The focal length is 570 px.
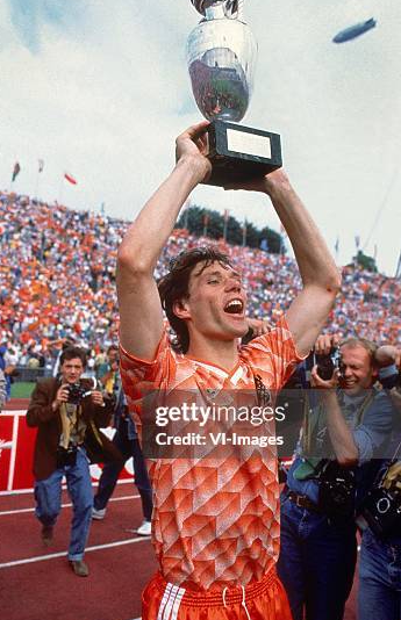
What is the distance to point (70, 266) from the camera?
84.9ft

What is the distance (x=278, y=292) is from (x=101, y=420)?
2974 cm

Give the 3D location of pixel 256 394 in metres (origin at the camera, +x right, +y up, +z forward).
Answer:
(0.18, -0.26, 1.80)

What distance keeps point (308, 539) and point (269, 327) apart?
3.88ft

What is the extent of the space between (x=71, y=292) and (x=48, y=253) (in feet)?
10.4

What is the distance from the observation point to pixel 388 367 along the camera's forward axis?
299cm

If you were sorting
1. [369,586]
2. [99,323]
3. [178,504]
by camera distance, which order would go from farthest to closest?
[99,323] > [369,586] > [178,504]

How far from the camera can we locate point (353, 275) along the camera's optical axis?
134 feet

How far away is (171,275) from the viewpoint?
1.96m

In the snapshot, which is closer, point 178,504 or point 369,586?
point 178,504

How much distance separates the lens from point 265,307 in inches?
1195

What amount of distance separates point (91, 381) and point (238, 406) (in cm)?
349

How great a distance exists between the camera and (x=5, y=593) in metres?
4.26

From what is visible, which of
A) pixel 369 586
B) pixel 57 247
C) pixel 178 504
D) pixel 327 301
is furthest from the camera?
pixel 57 247

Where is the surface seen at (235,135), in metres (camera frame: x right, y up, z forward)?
(0.11, 0.53, 1.75)

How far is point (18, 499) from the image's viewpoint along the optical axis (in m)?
6.89

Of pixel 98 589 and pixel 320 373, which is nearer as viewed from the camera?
pixel 320 373

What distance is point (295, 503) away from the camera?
112 inches

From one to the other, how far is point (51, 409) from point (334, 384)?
3.06 m

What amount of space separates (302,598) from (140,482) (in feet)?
10.3

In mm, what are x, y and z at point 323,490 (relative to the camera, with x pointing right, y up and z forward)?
(594, -871, 2772)

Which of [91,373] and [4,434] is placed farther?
[91,373]

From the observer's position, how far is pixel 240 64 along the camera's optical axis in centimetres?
200
